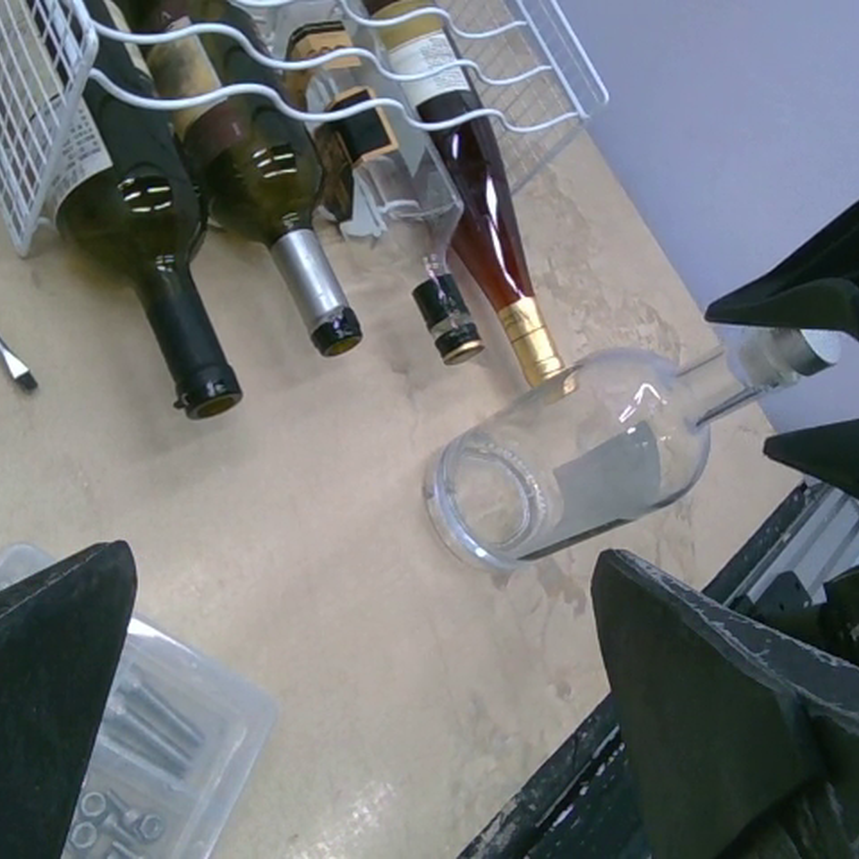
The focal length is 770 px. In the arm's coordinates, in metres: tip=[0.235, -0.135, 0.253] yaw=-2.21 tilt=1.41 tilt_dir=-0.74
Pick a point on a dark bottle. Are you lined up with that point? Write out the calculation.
Dark bottle: pixel (124, 195)
Spot straight below the gripper: (73, 744)
Error right in the image ≈ -0.044 m, ignoring height (the point only appears right of the landing spot because of the viewpoint)
Error up in the image ≈ 0.232 m
Image right, in the arm's axes = (cos(yaw), sin(yaw)) = (cos(-2.21), sin(-2.21)) = (-0.597, -0.803)
Image up, in the arm's axes = (-sin(yaw), cos(yaw)) = (0.803, -0.597)
Move = error right · image right + error up · image up = -0.044 · (-0.597, -0.803) + 0.232 · (0.803, -0.597) = (0.213, -0.103) m
New position = tip + move = (0.235, -0.135) + (0.213, -0.103) = (0.448, -0.238) m
Distance to move = √(0.213² + (-0.103)²) = 0.237 m
Lined up (within 0.02 m)? 0.237 ≥ 0.02, so no
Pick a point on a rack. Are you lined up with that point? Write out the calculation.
Rack: pixel (13, 45)
Spot straight below the gripper: (73, 744)
Error right in the image ≈ -0.110 m
Error up in the image ≈ 0.285 m
Image right, in the arm's axes = (cos(yaw), sin(yaw)) = (cos(-2.21), sin(-2.21)) = (-0.597, -0.803)
Image up, in the arm's axes = (-sin(yaw), cos(yaw)) = (0.803, -0.597)
Move = error right · image right + error up · image up = -0.110 · (-0.597, -0.803) + 0.285 · (0.803, -0.597) = (0.295, -0.082) m
New position = tip + move = (0.235, -0.135) + (0.295, -0.082) = (0.530, -0.217) m
Distance to move = √(0.295² + (-0.082)²) = 0.306 m
Lined up (within 0.02 m)? 0.306 ≥ 0.02, so no
